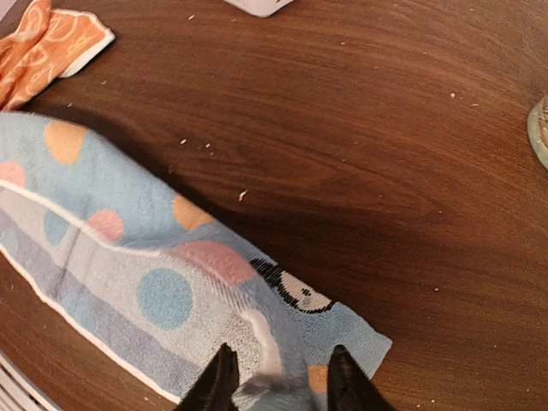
Q: dist the spot at x=477, y=299 to the cloth at x=155, y=257, in m?
A: 0.234m
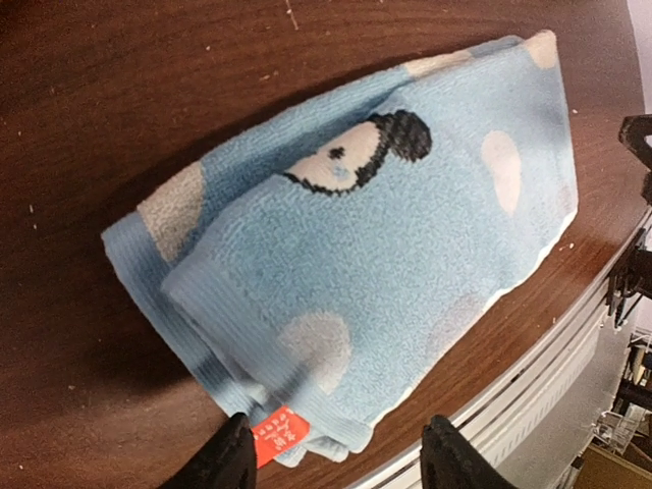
Q: dist the spot at x=165, y=358 to the spot at x=479, y=442, in m?
A: 0.255m
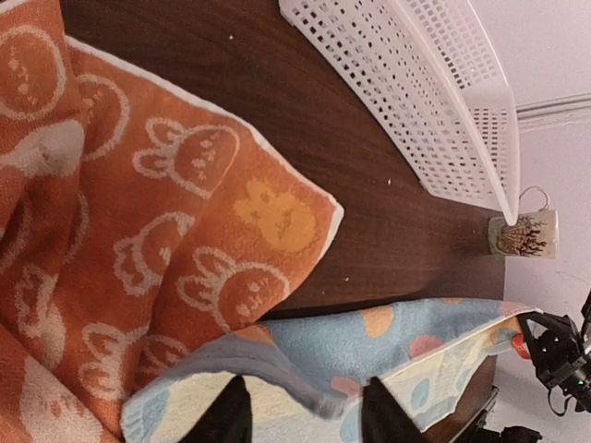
Q: dist the blue towel at x=406, y=337 to the spot at x=458, y=405, in m?
A: 0.312m
